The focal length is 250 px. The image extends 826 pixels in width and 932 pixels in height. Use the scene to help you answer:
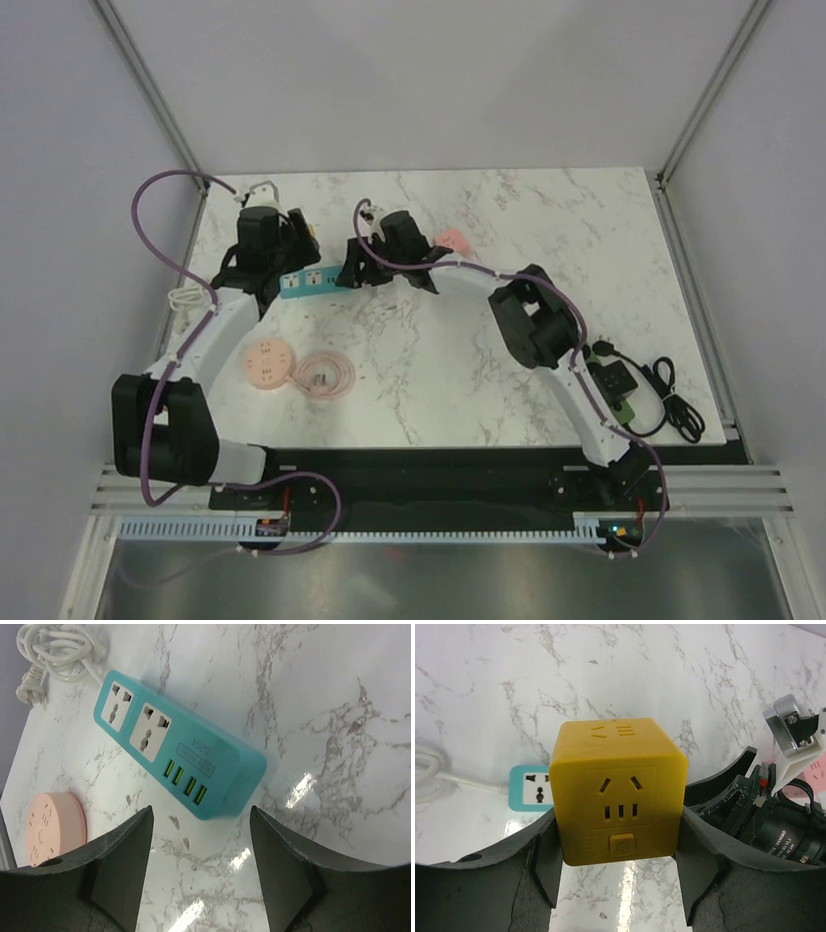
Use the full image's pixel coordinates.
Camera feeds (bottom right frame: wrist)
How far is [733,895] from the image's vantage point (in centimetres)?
7.0

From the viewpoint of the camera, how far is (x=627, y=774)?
0.345 feet

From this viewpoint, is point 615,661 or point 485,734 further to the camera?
point 615,661

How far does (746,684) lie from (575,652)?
26.5 centimetres

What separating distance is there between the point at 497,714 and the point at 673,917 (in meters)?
0.328

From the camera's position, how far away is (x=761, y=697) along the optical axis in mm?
398

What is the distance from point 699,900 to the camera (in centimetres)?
10.1

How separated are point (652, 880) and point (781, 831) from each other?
6.70 inches

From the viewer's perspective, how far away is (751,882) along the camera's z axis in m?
0.059

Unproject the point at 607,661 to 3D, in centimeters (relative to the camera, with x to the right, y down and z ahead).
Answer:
(-2.3, -15.8, 33.7)

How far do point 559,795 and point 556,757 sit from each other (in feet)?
0.053

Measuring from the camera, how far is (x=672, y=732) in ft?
1.144

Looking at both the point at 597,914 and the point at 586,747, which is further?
the point at 597,914

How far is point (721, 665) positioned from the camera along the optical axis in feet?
1.263

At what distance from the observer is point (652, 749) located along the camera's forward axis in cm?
11.0

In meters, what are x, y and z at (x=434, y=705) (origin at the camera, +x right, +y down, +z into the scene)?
(-0.211, -0.082, 0.276)

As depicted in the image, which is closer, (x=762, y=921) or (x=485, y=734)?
(x=762, y=921)
